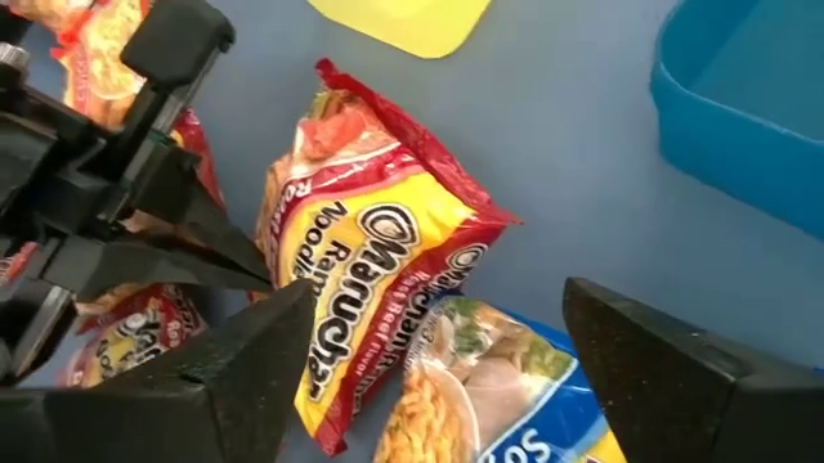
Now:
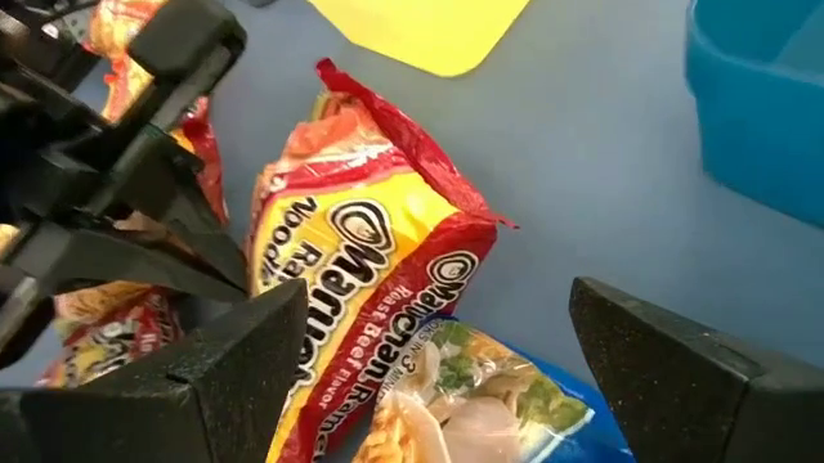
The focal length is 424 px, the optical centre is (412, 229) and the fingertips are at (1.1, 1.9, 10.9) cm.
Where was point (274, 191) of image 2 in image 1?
[300, 196]
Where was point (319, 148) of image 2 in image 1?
[334, 151]
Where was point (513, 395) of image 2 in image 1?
[516, 354]
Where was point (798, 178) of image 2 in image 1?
[737, 173]
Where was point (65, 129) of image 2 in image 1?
[78, 148]
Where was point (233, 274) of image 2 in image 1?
[252, 266]
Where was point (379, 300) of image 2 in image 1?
[400, 283]
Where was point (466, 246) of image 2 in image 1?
[481, 240]
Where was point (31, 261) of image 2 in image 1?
[60, 273]
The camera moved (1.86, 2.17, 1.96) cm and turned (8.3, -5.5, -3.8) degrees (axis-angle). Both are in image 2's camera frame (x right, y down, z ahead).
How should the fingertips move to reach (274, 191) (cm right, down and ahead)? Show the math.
Same point in image 1: (300, 196)
Lens distortion: small
Without the rotation = (300, 196) rotated by (-8.3, 5.5, 3.8) degrees = (343, 252)
Disparity in x = 343 − 274 = 69 px
Pixels from centre = 343 − 412 = -69 px
Depth = (focal length × move right − pixels from centre × move ahead) ÷ disparity = (424 × 1.86 − (-69) × 1.96) ÷ 69 = (788.64 − (-135.24)) ÷ 69 = 923.88 ÷ 69 = 13.4 cm
Right of the camera = (x − centre x) × depth ÷ focal length = (274 − 412) × 13.4 ÷ 424 = -4.4 cm
Down from the camera = (y − centre y) × depth ÷ focal length = (191 − 229) × 13.4 ÷ 424 = -1.2 cm
Offset = (right, down, depth) − fingertips = (-4.4, -1.2, 13.4) − (1.1, 1.9, 10.9) = (-5.5, -3.1, 2.5) cm
If I closed now, would that point be between the fingertips? no
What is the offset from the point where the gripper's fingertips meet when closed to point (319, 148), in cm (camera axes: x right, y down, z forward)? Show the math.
Same point in image 1: (334, 151)
Lens distortion: small
Without the rotation = (334, 151) rotated by (-8.3, 5.5, 3.8) degrees = (380, 210)
Disparity in y = 210 − 148 = 62 px
Pixels from centre = 210 − 229 = -19 px
Depth = (focal length × move down − pixels from centre × move ahead) ÷ disparity = (424 × 2.17 − (-19) × 1.96) ÷ 62 = (920.08 − (-37.24)) ÷ 62 = 957.32 ÷ 62 = 15.4 cm
Right of the camera = (x − centre x) × depth ÷ focal length = (319 − 412) × 15.4 ÷ 424 = -3.4 cm
Down from the camera = (y − centre y) × depth ÷ focal length = (148 − 229) × 15.4 ÷ 424 = -2.9 cm
Offset = (right, down, depth) − fingertips = (-3.4, -2.9, 15.4) − (1.1, 1.9, 10.9) = (-4.5, -4.8, 4.5) cm
If I closed now, would that point be between the fingertips? no
